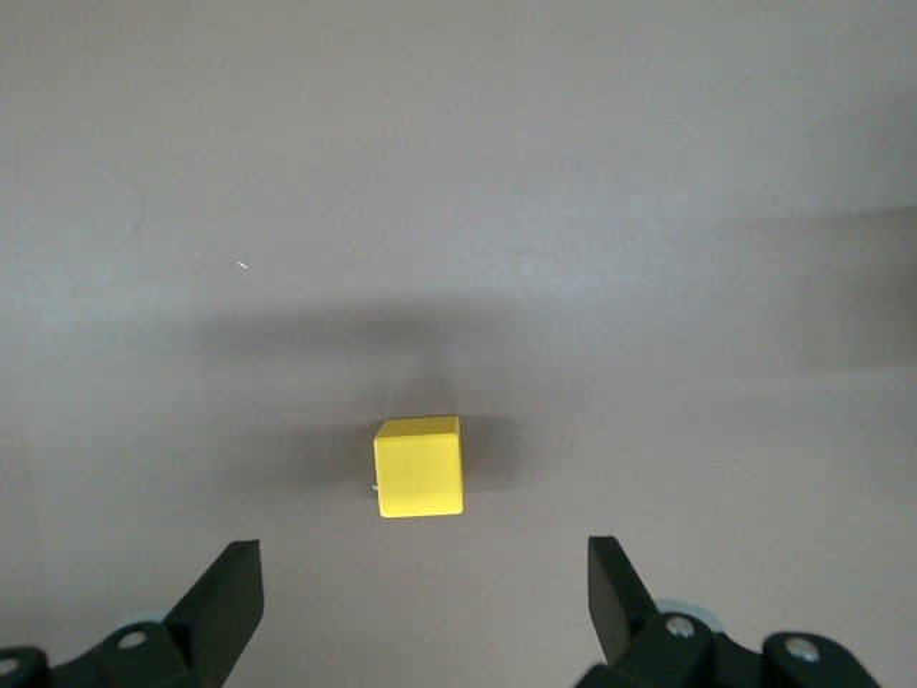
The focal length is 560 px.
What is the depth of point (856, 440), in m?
0.36
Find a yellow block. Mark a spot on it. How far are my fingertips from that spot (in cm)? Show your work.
Where the fingertips would meet: at (425, 548), depth ≈ 16.4 cm
Yellow block: at (419, 450), depth ≈ 32.1 cm
Forward = object depth − fingertip depth = 32.1 − 16.4 = 15.7 cm
Right of the fingertips ≈ -1.4 cm
Down from the fingertips ≈ 0.1 cm
Distance = √(forward² + right² + down²) = √(15.7² + (-1.4)² + 0.1²) = 15.8 cm
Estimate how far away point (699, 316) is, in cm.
35.7
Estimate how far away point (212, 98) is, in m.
0.35
